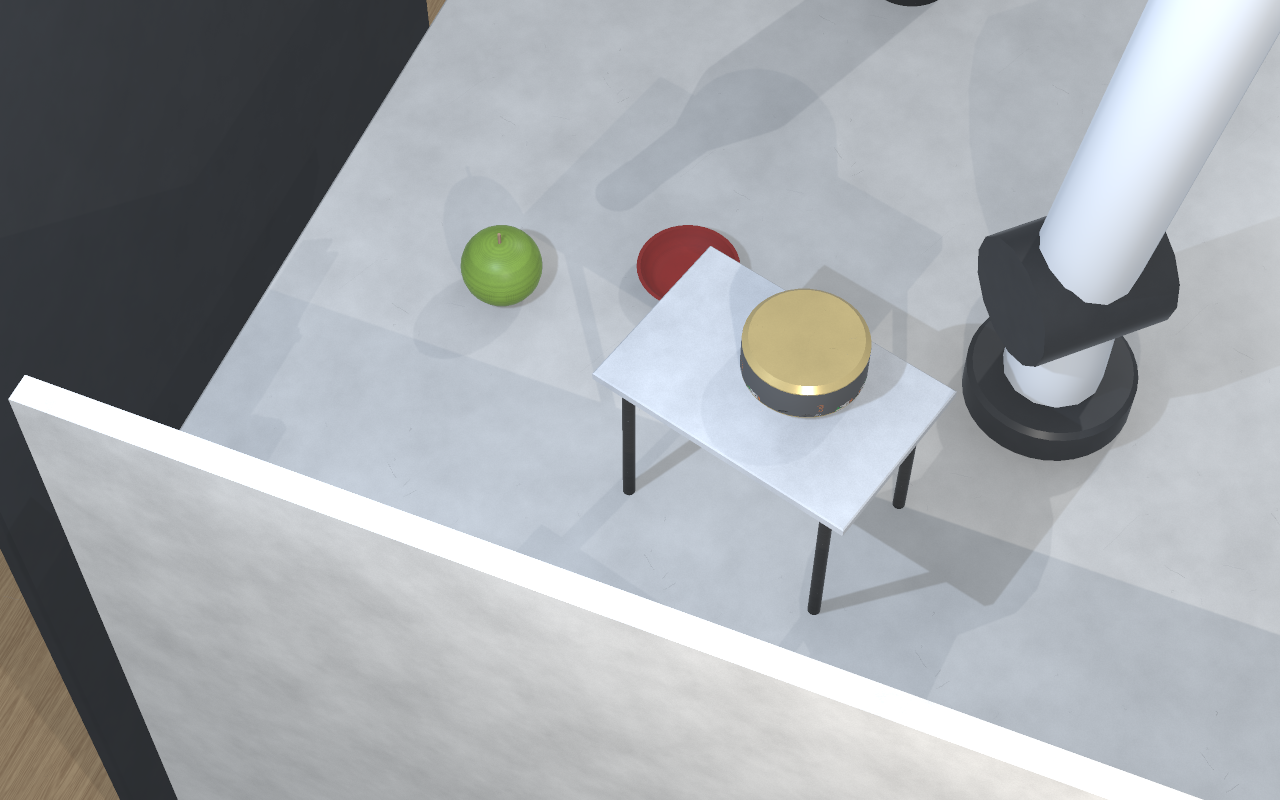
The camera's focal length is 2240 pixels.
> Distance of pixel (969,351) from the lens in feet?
5.4
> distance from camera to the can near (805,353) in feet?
4.8
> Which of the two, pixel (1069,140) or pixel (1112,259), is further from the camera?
pixel (1069,140)
